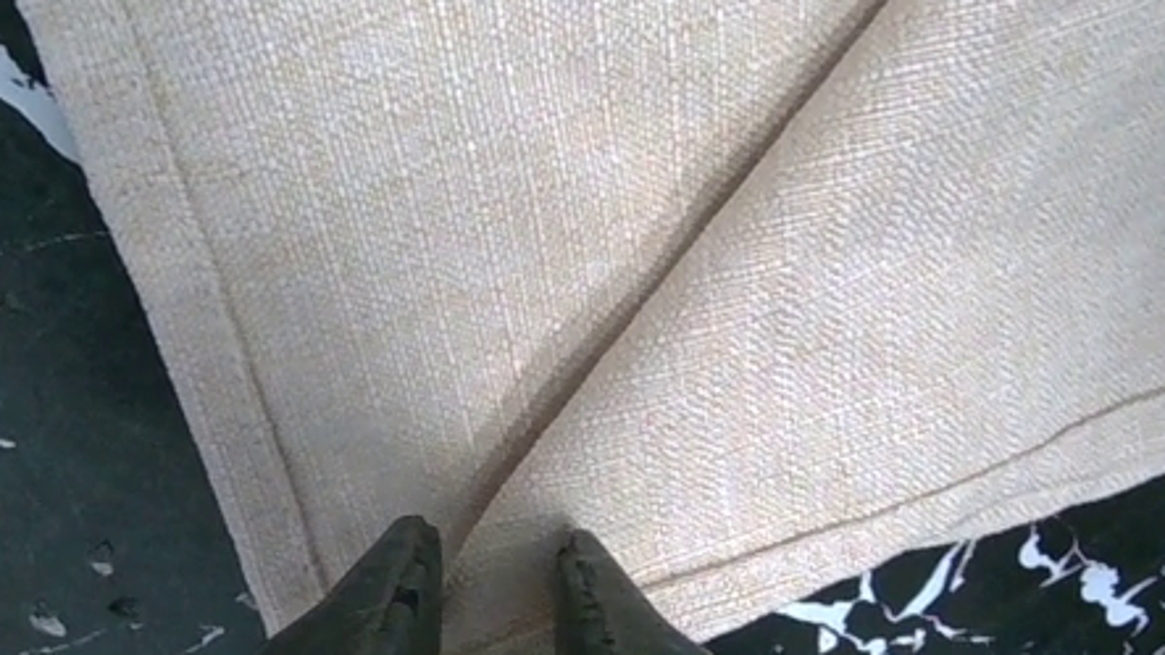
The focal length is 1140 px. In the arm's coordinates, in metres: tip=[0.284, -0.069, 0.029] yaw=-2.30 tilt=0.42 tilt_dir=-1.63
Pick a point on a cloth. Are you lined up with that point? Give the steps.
Cloth: at (774, 156)
Spot straight below the gripper: (469, 494)
Gap right in the image: about 0.041 m
Gap up in the image: about 0.044 m
Image right, in the arm's axes = (cos(yaw), sin(yaw)) = (cos(-2.30), sin(-2.30)) = (-0.666, -0.746)
Image up, in the arm's axes = (-sin(yaw), cos(yaw)) = (0.746, -0.666)
Move = gap right * image right + gap up * image up = 0.041 * (-0.666, -0.746) + 0.044 * (0.746, -0.666) = (0.006, -0.060) m
Goal = tip + move = (0.284, -0.069) + (0.006, -0.060) = (0.290, -0.129) m
Length of the move = sqrt(0.006^2 + (-0.060)^2) = 0.060 m
Lined up (within 0.02 m)? 0.060 >= 0.02, so no
